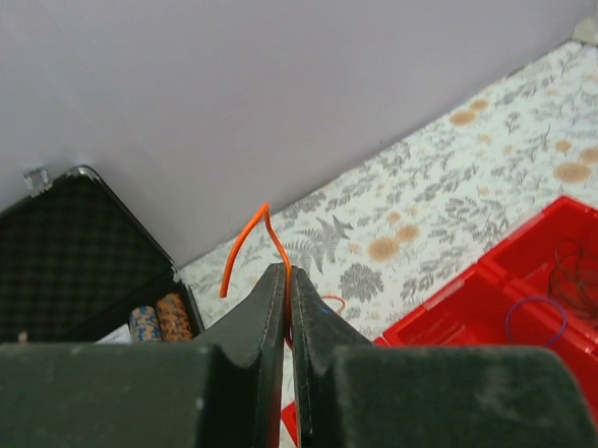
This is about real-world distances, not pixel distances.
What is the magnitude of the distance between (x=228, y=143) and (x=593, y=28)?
69.3 cm

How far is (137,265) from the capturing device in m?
0.579

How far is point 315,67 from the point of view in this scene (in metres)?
0.562

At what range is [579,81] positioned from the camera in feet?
2.068

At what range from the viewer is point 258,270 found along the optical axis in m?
0.599

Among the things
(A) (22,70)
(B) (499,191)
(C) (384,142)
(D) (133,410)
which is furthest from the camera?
(C) (384,142)

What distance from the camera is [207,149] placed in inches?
22.28

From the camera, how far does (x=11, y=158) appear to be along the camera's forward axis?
47.3cm

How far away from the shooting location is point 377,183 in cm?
63.6

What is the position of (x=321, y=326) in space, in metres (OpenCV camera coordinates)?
(0.005, 0.023, 0.087)

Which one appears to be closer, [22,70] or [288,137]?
[22,70]

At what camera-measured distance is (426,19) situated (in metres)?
0.589

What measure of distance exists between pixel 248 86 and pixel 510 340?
43.6 cm

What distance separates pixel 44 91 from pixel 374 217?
45.0cm

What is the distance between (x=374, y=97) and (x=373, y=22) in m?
0.108

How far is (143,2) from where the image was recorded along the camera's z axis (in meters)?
0.438

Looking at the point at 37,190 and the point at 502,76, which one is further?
the point at 502,76

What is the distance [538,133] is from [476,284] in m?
0.325

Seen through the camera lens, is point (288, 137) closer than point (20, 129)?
No

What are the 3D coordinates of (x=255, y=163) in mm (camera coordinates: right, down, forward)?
(-66, -93, 608)

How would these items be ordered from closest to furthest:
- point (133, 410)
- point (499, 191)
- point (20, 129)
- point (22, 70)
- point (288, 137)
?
point (133, 410) < point (22, 70) < point (20, 129) < point (499, 191) < point (288, 137)

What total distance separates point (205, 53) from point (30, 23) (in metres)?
0.186

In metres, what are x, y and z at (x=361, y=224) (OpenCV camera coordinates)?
(0.092, 0.000, 0.590)
